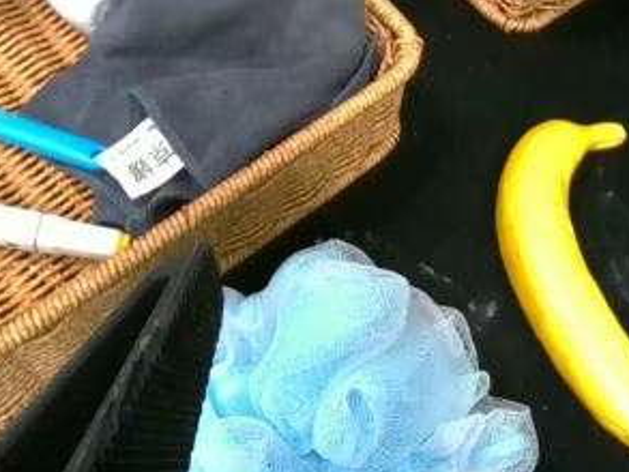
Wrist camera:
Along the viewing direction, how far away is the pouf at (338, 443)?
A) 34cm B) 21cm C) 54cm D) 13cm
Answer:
B) 21cm
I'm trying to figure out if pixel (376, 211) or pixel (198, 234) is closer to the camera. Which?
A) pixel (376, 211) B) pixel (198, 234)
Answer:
B) pixel (198, 234)
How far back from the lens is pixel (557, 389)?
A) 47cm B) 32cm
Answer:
B) 32cm
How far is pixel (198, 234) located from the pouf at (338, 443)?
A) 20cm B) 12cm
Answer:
B) 12cm
